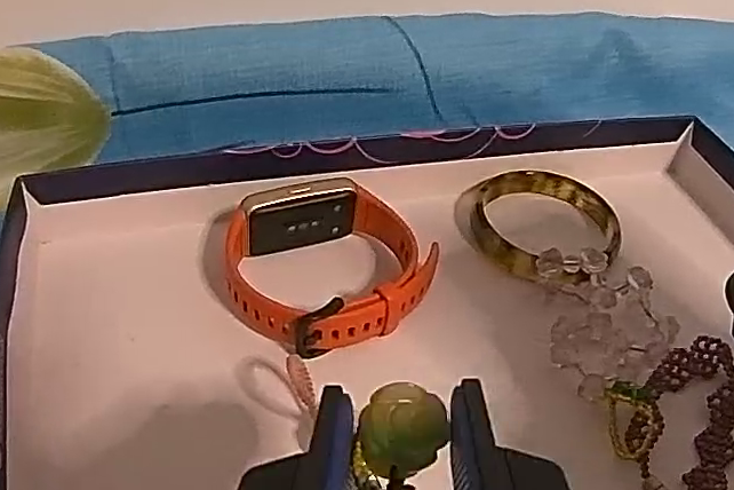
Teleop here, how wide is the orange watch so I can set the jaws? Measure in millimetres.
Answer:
68
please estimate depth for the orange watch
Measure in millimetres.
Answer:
250
